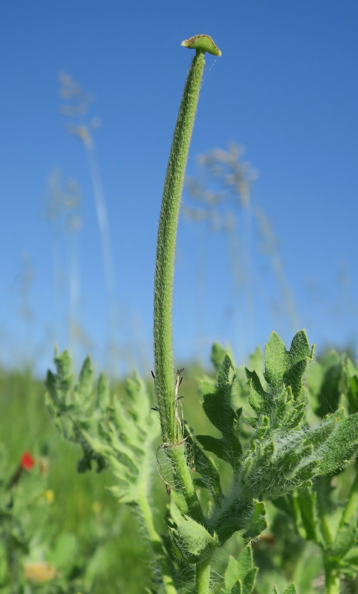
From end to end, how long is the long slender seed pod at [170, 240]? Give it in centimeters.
9.3 centimeters
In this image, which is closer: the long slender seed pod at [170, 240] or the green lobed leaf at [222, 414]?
The long slender seed pod
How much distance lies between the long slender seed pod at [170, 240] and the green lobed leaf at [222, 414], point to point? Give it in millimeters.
60 millimeters
